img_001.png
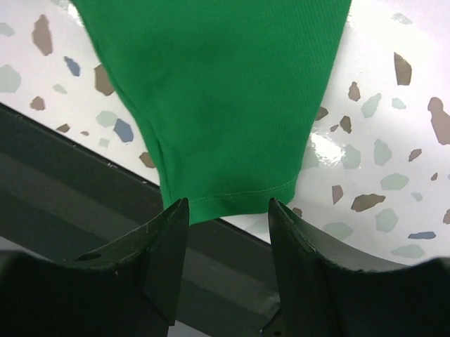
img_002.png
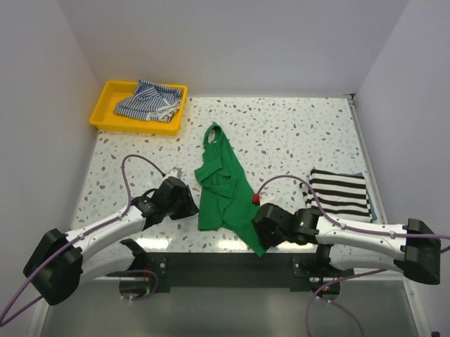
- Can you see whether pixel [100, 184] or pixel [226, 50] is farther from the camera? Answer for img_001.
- Pixel [100, 184].
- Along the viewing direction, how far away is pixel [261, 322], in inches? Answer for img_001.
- 9.0 inches.
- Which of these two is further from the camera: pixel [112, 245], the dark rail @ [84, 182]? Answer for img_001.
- The dark rail @ [84, 182].
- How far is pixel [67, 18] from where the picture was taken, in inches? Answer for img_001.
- 5.9 inches.
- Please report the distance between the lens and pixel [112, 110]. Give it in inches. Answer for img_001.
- 6.7 inches.
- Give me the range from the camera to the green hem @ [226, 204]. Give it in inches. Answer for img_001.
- 6.9 inches.
